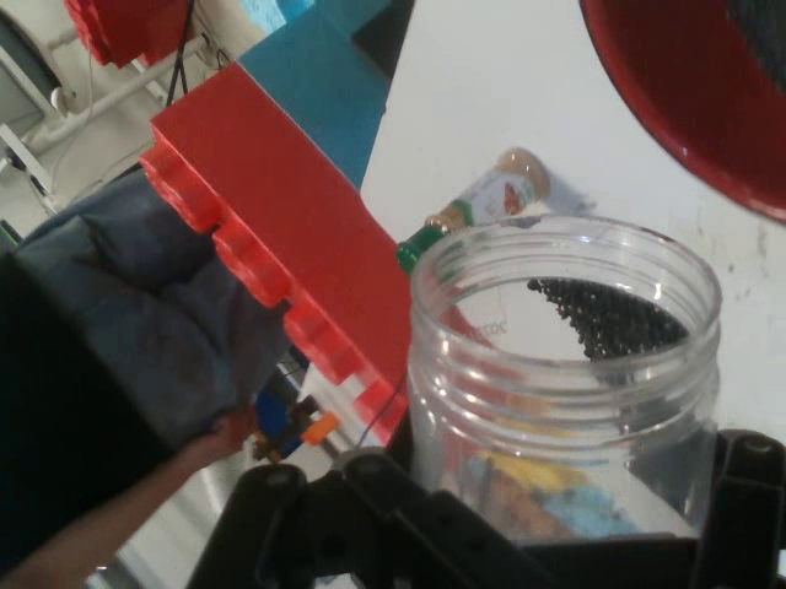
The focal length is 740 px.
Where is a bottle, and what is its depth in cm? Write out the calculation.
Position in the image: (517, 183)
Edges: (397, 251), (542, 164)
Span in pixels = √((542 - 397)² + (251 - 164)²) = 169 px
Real span ≈ 10.4 cm
Distance = focal length · real span / span in pixels = 740 · 10.4 / 169 = 45.5 cm
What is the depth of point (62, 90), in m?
2.81
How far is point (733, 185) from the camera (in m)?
0.26
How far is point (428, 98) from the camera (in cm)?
49.9
